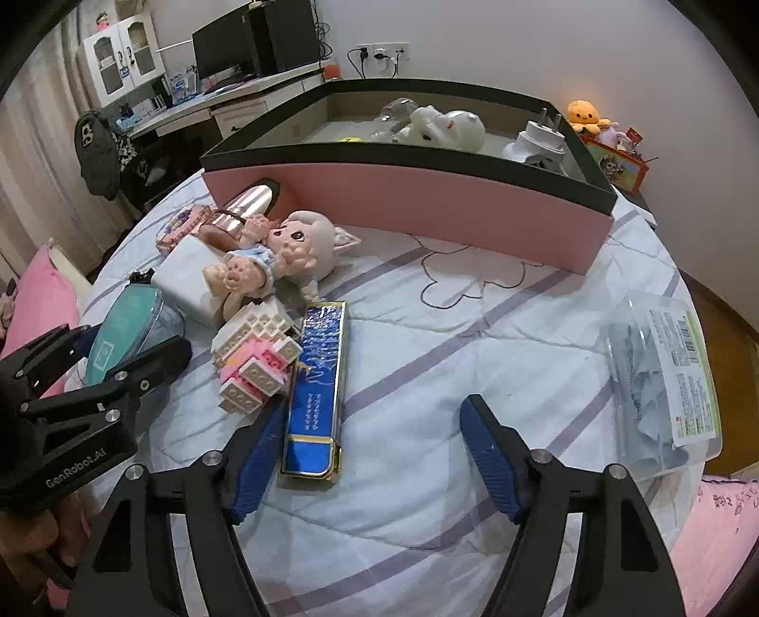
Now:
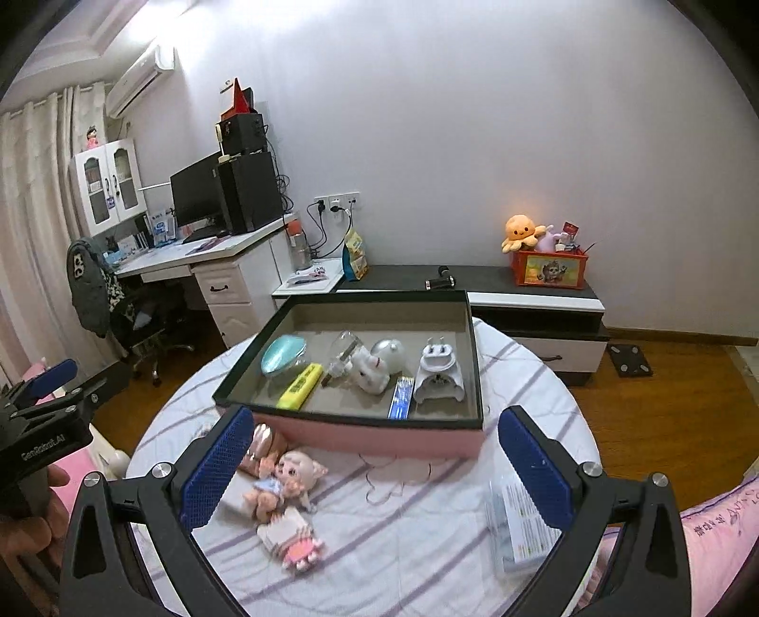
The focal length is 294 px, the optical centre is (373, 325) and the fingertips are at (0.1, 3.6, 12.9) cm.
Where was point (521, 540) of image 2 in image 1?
[678, 405]
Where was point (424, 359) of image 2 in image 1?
[528, 132]
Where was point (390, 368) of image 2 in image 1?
[464, 143]
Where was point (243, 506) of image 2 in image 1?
[204, 301]
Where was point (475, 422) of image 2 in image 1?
[604, 199]
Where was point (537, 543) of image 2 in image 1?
[695, 416]
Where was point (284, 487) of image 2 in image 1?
[278, 256]
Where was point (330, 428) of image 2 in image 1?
[375, 176]
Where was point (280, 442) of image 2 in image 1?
[285, 207]
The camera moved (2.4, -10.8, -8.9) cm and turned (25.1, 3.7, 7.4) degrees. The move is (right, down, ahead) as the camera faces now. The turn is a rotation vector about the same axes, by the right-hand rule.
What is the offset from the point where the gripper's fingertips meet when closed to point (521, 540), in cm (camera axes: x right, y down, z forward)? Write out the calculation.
Match in image 1: (678, 405)
Lens distortion: too large to triangulate
Depth ≈ 14.7 cm
Right of the camera ≈ 10.6 cm
Down from the camera ≈ 15.4 cm
From the fingertips = (right, down, depth) - fingertips = (10.6, 15.4, 14.7) - (0.1, 3.6, 12.9) = (10.5, 11.8, 1.8) cm
Between the fingers? no
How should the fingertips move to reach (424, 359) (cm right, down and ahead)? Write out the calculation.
Match in image 1: (528, 132)
Lens distortion: too large to triangulate
Depth ≈ 30.6 cm
Right of the camera = (x - centre x) · depth / focal length = (424 - 373) · 30.6 / 294 = 5.3 cm
Down from the camera = (y - centre y) · depth / focal length = (359 - 325) · 30.6 / 294 = 3.5 cm
From the fingertips = (right, down, depth) - fingertips = (5.3, 3.5, 30.6) - (0.1, 3.6, 12.9) = (5.2, -0.1, 17.7) cm
Between the fingers? no
